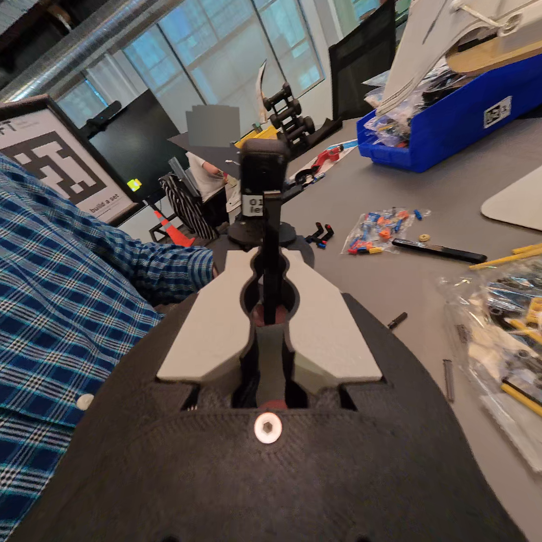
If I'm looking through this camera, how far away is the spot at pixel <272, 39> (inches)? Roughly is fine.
160
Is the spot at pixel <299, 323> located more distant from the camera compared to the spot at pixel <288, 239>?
no
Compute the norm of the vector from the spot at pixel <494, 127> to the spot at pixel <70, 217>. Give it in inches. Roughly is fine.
27
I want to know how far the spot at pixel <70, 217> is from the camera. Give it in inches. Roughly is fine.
12
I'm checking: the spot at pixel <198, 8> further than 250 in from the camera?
no
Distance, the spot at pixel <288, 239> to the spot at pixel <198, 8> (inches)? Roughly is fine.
220
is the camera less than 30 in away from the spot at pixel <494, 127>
yes
